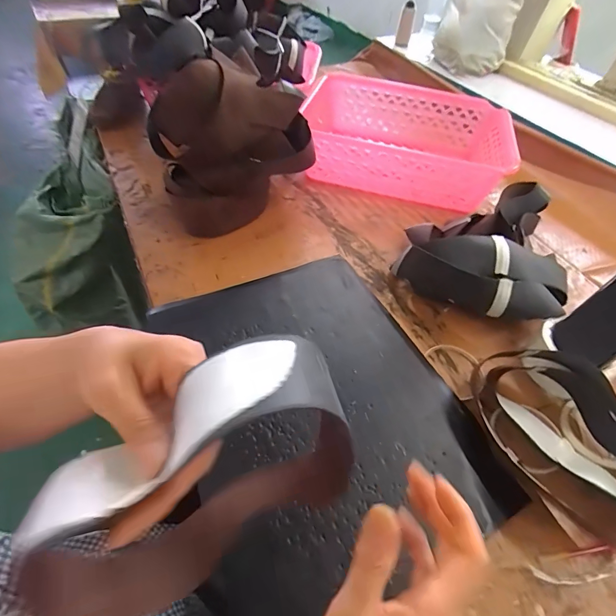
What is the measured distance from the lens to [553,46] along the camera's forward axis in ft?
3.799

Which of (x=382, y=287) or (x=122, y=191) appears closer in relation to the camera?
(x=382, y=287)

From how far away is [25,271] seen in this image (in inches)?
34.52

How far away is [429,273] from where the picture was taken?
1.851ft

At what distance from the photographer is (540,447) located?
0.443 meters

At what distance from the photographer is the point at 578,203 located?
80.8 cm

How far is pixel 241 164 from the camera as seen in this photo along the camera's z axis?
2.002 ft

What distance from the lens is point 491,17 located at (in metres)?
1.027

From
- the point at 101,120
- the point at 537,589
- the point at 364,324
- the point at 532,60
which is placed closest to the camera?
the point at 537,589

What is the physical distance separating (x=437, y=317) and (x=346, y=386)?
0.664 ft

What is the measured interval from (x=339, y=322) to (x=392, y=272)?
0.494 feet

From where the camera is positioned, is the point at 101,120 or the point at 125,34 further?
the point at 101,120

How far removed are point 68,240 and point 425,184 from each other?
2.564 feet

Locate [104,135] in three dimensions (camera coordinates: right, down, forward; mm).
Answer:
(-453, -385, 862)

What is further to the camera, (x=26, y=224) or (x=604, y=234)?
(x=26, y=224)

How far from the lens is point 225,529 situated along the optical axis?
0.286m

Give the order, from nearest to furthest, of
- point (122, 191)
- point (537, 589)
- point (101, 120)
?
point (537, 589) → point (122, 191) → point (101, 120)

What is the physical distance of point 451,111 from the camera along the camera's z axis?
34.60 inches

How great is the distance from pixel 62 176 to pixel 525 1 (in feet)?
4.343

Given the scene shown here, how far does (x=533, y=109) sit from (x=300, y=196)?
0.678 m

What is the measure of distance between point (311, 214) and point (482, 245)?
32.0 centimetres

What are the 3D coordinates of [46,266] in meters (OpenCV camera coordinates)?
(-0.598, -0.095, 0.883)

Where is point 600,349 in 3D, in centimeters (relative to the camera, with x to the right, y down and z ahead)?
(37.2, 5.2, 49.0)
